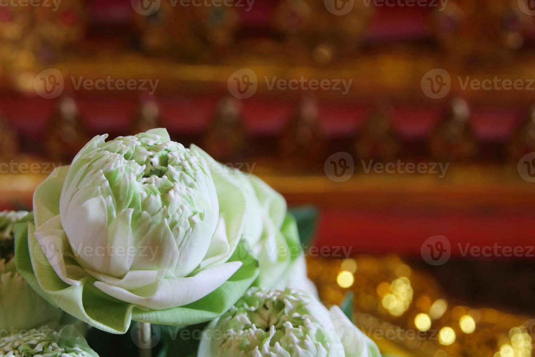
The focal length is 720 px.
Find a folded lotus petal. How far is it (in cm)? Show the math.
Location: (174, 288)
Endpoints: (99, 288), (240, 266)
Apparent size = √((240 - 99)² + (288 - 266)²) = 143 px
Physical size ≈ 5.5 cm
Depth = focal length × physical size / apparent size = 720 × 5.5 / 143 = 27.7 cm
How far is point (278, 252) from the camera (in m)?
0.32
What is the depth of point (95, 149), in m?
0.28
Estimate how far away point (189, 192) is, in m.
0.28
